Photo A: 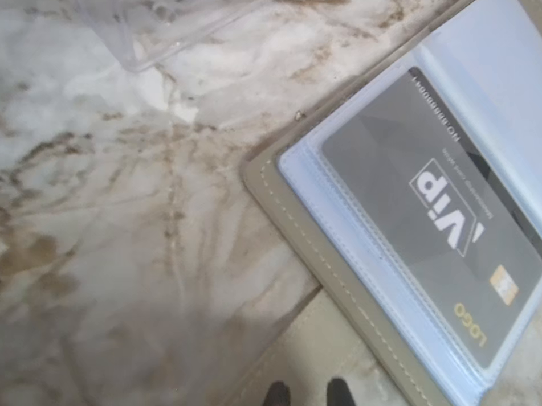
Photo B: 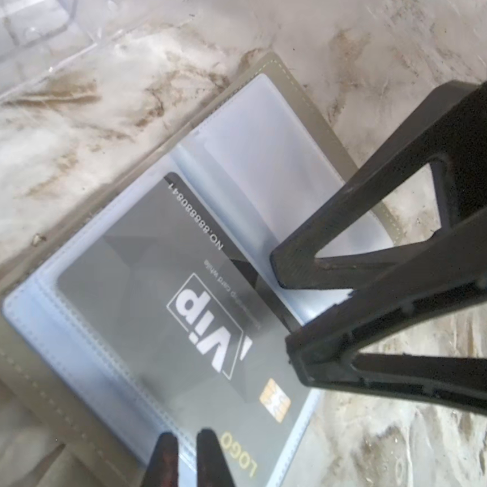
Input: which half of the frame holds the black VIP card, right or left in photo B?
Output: Left
